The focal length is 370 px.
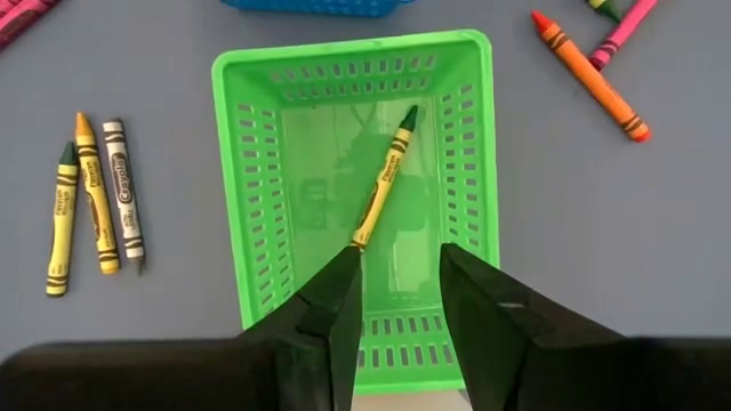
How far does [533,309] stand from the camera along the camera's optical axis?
0.07 meters

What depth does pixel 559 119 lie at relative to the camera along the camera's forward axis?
0.20 m

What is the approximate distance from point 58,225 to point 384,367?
0.20 metres

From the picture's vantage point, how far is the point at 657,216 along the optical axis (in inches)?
8.19

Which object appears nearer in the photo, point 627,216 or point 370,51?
point 370,51

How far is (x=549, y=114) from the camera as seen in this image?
203 millimetres

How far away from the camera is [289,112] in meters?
0.21

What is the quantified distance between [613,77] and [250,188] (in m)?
0.20

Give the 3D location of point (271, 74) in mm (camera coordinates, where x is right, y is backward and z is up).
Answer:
(-41, -164, 58)

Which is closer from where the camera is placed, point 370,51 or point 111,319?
point 370,51

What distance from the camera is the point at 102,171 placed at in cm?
21.0

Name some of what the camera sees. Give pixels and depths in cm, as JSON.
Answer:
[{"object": "green tray", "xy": [355, 171], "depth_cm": 20.9}]

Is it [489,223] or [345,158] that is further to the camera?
[345,158]

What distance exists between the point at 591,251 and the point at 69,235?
30.1cm

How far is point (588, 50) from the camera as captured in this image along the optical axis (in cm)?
19.9

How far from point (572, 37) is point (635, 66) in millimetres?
38

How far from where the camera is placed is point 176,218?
0.21 meters

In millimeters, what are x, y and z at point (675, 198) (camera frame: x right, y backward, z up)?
(175, -206, 4)
